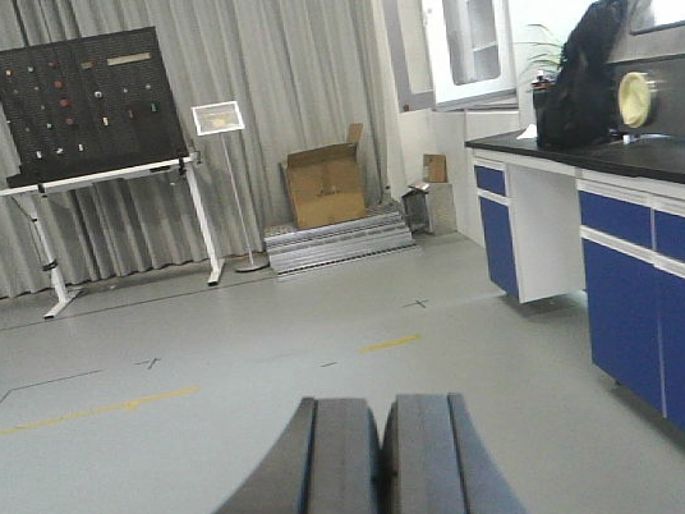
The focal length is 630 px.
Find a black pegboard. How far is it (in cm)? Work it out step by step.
Pixel: (90, 108)
Opposite edges: (75, 40), (98, 170)
Size in the image = √((98 - 75)² + (170 - 40)²) = 132 px
Physical size ≈ 75.7 cm
Depth = focal length × physical size / size in the image = 630 × 75.7 / 132 = 361.3 cm
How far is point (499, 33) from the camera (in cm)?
281.6
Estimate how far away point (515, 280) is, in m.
2.68
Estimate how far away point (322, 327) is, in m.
3.04
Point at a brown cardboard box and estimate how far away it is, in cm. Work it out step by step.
Pixel: (325, 184)
Opposite edges: (288, 177), (361, 175)
Size in the image = √((361 - 288)² + (177 - 175)²) = 73 px
Physical size ≈ 50.0 cm
Depth = focal length × physical size / size in the image = 630 × 50.0 / 73 = 431.5 cm
